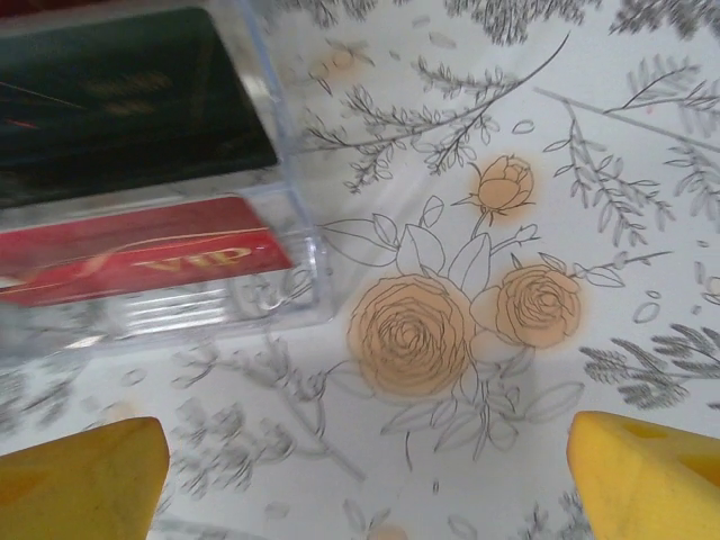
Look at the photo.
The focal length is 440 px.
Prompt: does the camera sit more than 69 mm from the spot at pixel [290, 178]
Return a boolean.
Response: True

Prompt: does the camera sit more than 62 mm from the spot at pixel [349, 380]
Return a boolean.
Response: True

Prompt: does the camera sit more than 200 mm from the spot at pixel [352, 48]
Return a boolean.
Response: False

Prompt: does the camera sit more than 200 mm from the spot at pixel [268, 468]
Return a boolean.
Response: False

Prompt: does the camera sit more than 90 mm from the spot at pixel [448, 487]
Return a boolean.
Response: True

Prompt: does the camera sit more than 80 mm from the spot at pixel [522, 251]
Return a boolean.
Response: True

